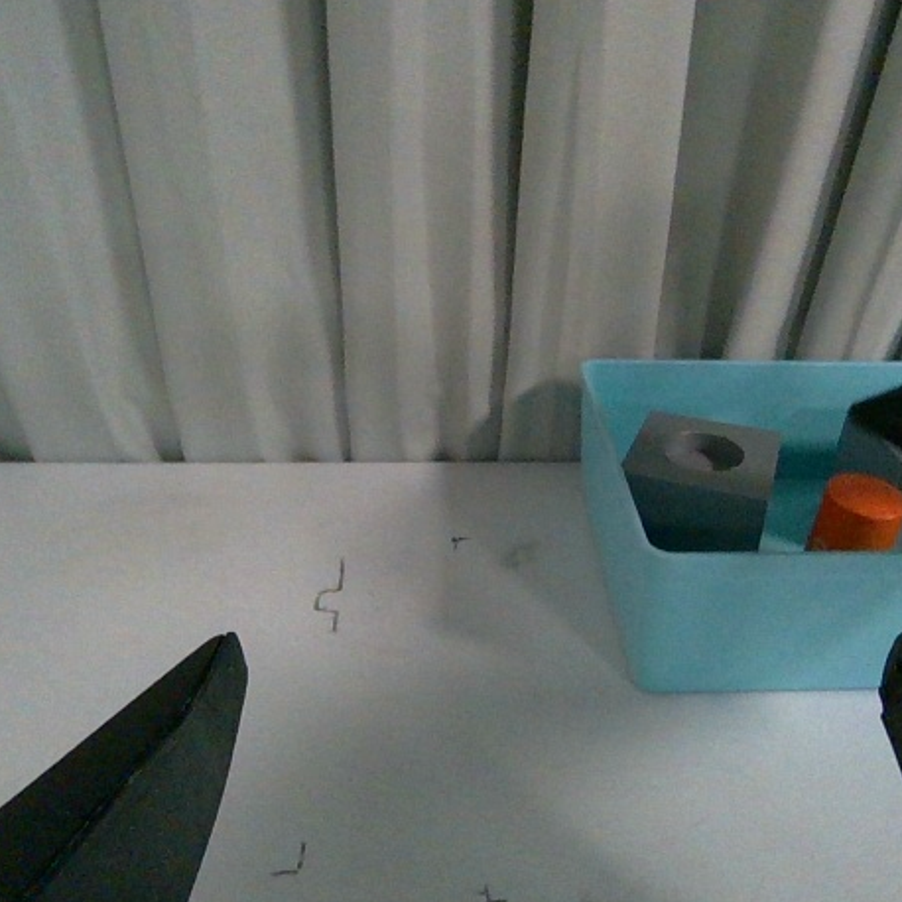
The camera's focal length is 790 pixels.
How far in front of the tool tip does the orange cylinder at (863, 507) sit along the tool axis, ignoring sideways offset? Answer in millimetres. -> Estimated 304 millimetres.
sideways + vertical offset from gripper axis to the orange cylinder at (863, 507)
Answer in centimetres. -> The gripper should go 21.4 centimetres right and 17.0 centimetres down.
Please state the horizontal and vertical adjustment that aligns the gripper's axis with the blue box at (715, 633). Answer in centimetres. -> Aligning the claw with the blue box at (715, 633) in the end effector's frame takes 11.4 centimetres right and 20.1 centimetres down.
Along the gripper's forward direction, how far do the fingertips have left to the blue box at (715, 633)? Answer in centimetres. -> Around 23.1 centimetres to go.
